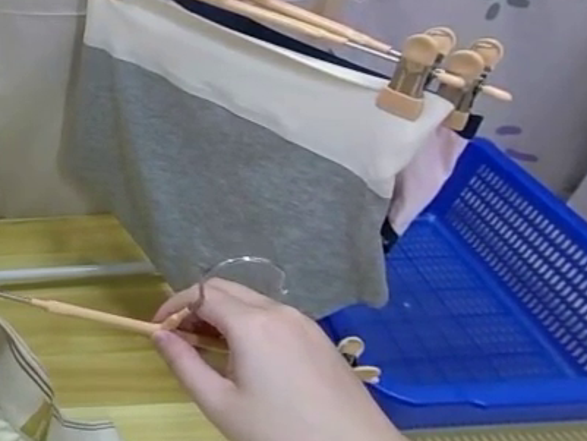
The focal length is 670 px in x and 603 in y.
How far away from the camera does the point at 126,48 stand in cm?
50.8

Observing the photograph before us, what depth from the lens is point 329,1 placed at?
46.4 cm

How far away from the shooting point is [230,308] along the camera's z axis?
1.232 feet

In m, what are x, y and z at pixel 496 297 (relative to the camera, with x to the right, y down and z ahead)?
(0.179, 0.076, 0.776)

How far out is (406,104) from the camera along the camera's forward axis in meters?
0.410

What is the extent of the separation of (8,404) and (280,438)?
152 millimetres

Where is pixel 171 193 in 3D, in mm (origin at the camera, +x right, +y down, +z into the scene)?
(-92, -22, 550)

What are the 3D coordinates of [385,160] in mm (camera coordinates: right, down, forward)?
(50, -39, 430)

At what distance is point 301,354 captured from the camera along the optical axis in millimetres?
366

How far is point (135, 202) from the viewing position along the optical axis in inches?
23.10

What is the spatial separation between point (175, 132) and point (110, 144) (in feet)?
0.282

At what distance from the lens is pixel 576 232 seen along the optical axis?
2.367ft

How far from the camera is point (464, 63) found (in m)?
0.392

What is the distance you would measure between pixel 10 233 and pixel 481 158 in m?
0.507

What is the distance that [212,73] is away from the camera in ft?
1.562

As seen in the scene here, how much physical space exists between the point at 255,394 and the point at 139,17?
1.001 ft
